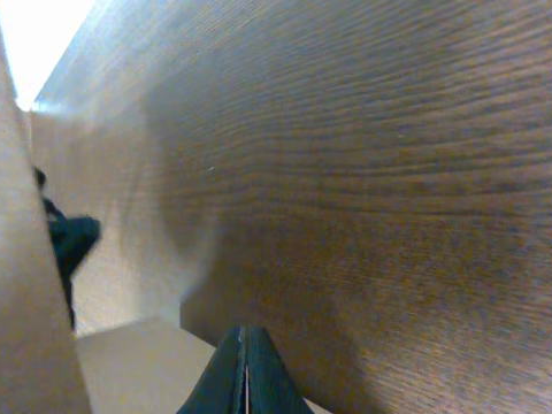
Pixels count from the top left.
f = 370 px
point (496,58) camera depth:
11.7 cm
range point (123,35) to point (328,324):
33.7 cm
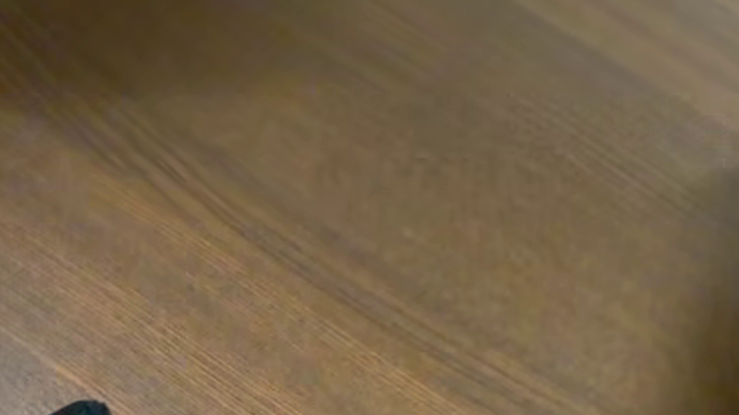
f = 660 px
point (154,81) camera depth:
42.6 cm
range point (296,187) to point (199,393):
12.8 cm
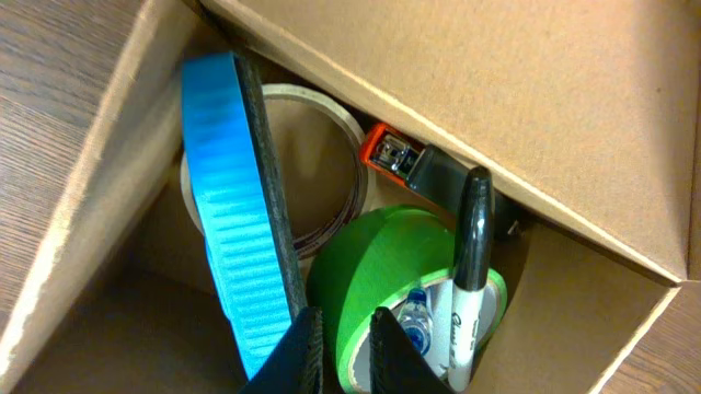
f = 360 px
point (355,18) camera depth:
8.7 cm
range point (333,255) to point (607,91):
12.5 cm
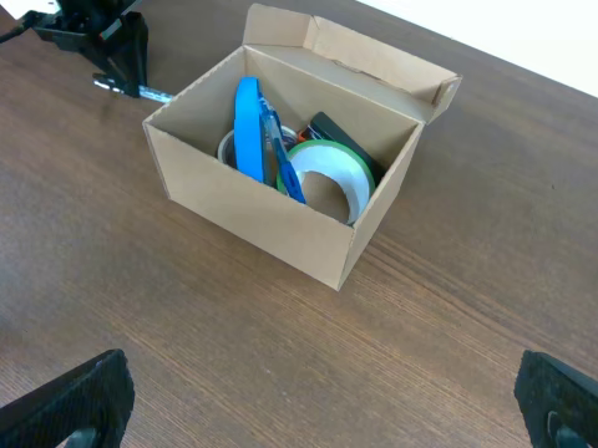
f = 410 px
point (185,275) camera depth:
36.8 cm
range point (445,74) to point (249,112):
22.7 cm
